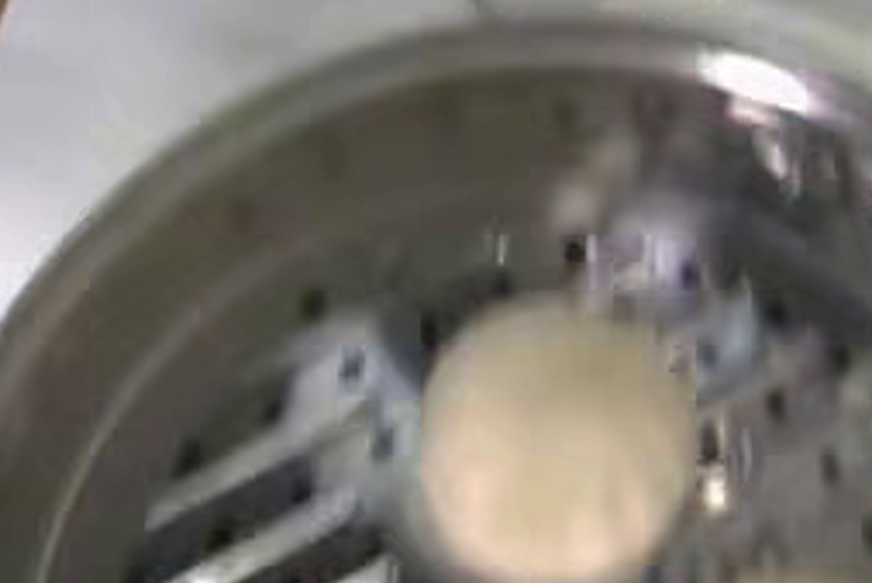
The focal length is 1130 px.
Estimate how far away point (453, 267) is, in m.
0.327
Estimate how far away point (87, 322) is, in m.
0.253
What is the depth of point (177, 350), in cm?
31.0
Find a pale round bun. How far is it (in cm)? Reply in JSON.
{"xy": [556, 398], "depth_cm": 27.3}
